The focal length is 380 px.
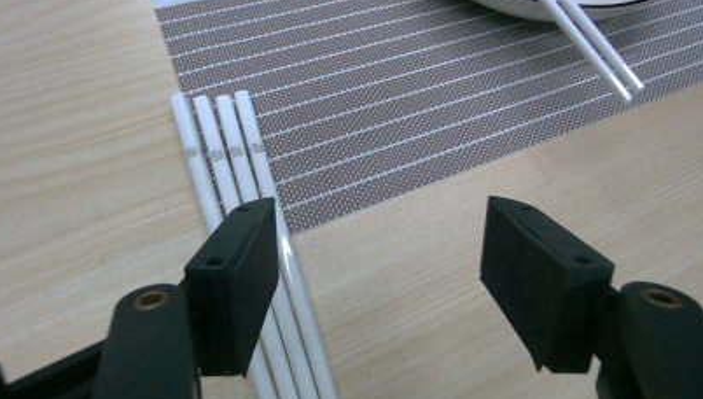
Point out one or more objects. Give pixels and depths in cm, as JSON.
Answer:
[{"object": "striped placemat", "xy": [403, 86], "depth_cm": 20.1}]

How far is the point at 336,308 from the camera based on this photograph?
15.1 centimetres

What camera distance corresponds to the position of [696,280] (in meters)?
0.17

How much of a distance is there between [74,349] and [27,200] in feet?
0.22

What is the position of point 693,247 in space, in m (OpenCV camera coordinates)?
(0.162, 0.023, 0.177)

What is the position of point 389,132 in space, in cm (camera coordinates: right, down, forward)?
(1.9, -3.3, 18.8)

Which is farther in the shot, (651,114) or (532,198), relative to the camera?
(651,114)

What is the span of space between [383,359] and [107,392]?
112mm

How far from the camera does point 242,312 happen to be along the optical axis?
0.07 m

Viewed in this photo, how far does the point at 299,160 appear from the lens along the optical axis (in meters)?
0.18

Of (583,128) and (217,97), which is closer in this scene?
(217,97)

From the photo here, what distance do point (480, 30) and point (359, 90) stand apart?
0.290ft

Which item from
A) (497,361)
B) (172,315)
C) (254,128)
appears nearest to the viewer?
(172,315)

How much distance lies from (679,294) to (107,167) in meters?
0.20

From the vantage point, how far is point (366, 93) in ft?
0.65

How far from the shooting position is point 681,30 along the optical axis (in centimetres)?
24.4

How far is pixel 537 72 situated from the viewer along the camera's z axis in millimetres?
214

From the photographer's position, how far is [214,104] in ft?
0.61
